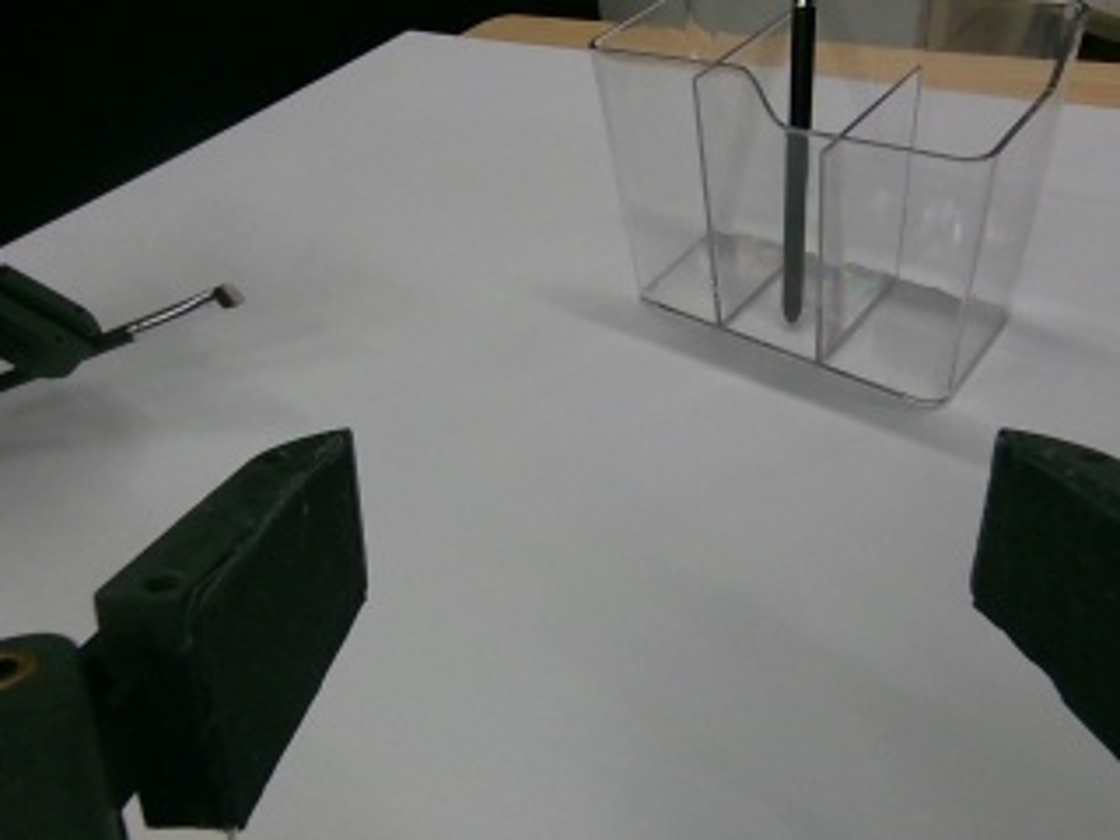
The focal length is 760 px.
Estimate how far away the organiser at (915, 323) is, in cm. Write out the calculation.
Real span ≈ 12.8 cm
Edges: (624, 203), (1034, 203)
Apparent span = 1034 - 624 = 410 px
Distance from the camera = focal length * real span / apparent span = 760 * 12.8 / 410 = 23.7 cm
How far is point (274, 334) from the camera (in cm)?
34.0
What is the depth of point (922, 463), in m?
0.225
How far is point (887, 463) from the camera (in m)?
0.228
